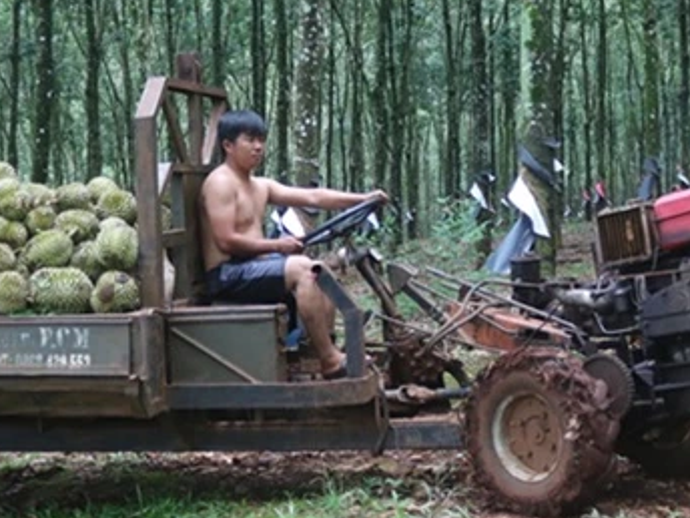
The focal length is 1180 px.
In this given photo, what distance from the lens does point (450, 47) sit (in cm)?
2509

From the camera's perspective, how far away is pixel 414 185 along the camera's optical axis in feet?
98.7

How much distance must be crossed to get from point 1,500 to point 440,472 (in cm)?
260

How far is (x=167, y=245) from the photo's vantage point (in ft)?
20.1

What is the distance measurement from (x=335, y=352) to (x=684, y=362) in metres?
1.72

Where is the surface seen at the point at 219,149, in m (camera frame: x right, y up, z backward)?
(-0.72, 0.63, -6.78)

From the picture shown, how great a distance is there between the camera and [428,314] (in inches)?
266

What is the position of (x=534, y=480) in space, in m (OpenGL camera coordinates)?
(0.89, -1.04, -5.66)

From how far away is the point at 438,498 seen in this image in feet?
19.7

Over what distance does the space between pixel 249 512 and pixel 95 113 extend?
1381 centimetres

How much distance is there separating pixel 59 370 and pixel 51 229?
2.55ft

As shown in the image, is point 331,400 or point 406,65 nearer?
point 331,400

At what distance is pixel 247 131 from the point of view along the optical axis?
20.9 feet

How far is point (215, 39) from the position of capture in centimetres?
2071

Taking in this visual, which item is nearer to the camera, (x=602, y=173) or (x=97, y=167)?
(x=97, y=167)

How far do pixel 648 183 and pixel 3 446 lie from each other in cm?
511

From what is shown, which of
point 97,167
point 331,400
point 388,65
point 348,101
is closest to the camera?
point 331,400

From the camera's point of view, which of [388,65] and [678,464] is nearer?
[678,464]

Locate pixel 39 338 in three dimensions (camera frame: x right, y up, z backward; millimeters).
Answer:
(-1487, -384, -5719)

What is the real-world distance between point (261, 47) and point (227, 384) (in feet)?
57.8

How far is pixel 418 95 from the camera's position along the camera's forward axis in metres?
34.4

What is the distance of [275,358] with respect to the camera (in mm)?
5811

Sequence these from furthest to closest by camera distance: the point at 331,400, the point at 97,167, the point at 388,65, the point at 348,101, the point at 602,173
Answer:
the point at 348,101 → the point at 602,173 → the point at 388,65 → the point at 97,167 → the point at 331,400
